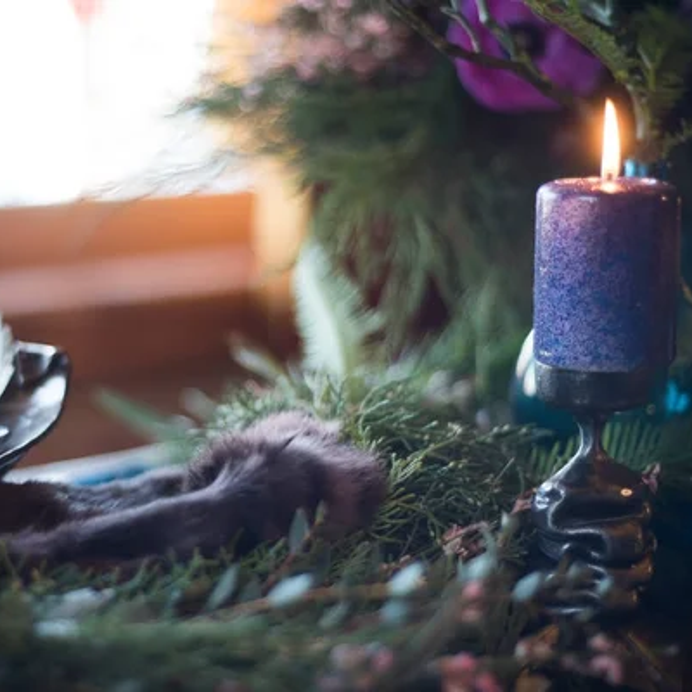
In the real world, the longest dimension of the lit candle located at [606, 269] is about 96 millimeters.
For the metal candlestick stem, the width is 42 millimeters.
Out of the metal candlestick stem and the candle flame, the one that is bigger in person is the metal candlestick stem.
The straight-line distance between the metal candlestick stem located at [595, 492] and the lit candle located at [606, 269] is 85 millimeters.
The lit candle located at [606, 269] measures 51 millimeters across.
